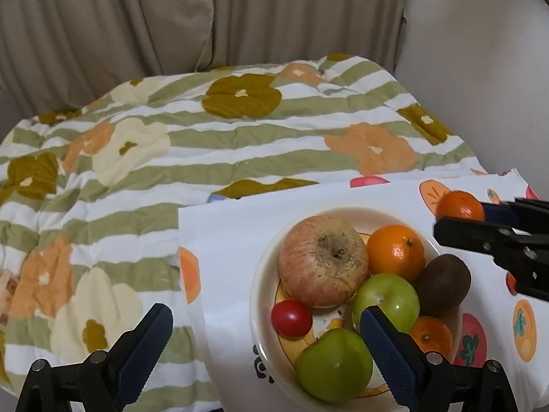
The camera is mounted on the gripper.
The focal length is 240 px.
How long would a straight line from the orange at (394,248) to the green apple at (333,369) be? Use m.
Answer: 0.110
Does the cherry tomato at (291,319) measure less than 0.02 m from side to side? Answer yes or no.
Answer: no
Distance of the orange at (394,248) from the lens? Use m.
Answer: 0.183
